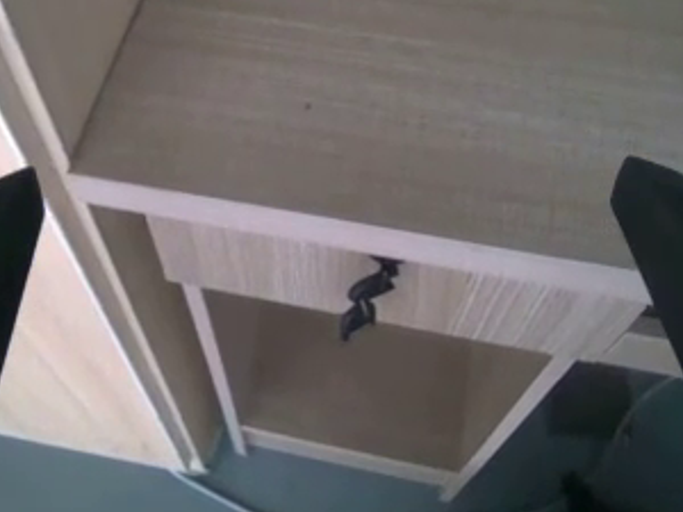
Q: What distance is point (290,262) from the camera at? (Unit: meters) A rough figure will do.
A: 0.45 meters
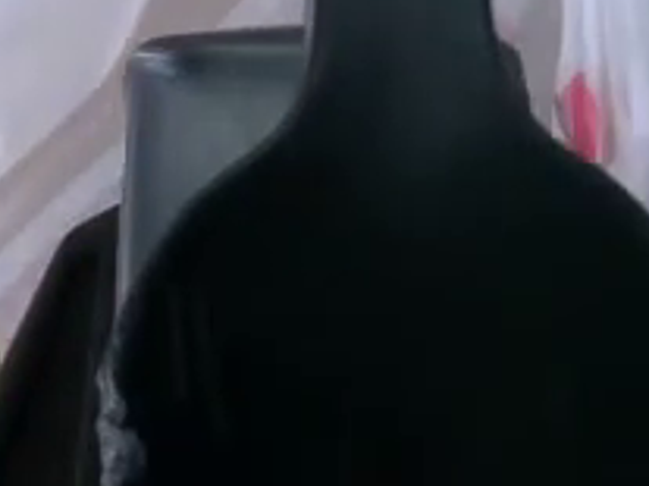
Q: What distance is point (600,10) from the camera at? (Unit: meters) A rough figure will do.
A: 0.24 meters
